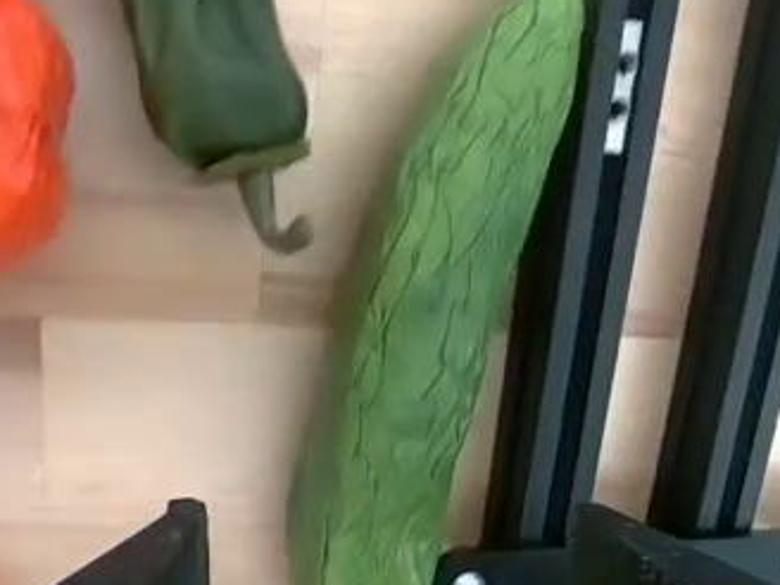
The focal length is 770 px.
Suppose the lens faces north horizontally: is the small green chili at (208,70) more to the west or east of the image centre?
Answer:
West.
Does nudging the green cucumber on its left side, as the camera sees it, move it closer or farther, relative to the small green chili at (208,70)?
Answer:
Farther.
